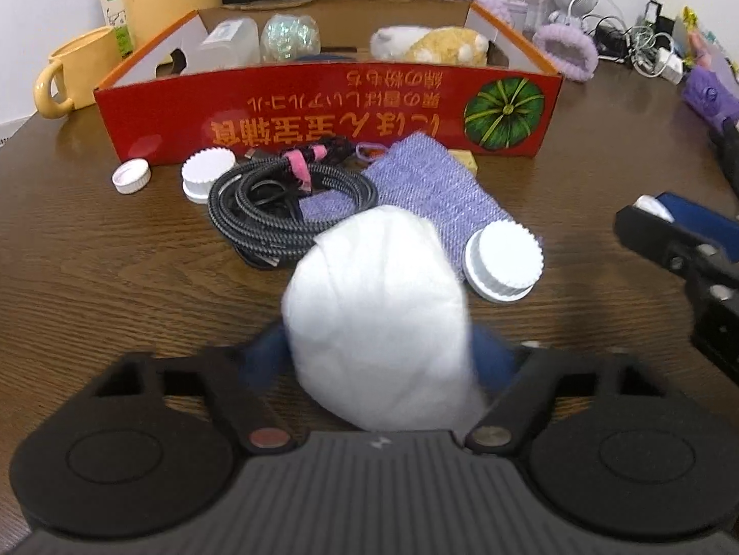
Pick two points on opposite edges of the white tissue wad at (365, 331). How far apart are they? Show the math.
Actual size ≈ 6.3 cm
Edges: (290, 346), (467, 312)
Size in the image = √((467 − 290)² + (346 − 312)²) = 180 px
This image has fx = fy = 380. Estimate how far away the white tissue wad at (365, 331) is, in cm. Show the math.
Depth = focal length × actual size / size in the image = 380 × 6.3 / 180 = 13.3 cm
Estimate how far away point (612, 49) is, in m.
0.539
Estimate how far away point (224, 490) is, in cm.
4.5
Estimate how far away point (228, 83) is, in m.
0.208
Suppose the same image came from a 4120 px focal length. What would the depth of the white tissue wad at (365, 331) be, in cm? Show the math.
Depth = focal length × actual size / size in the image = 4120 × 6.3 / 180 = 144.2 cm
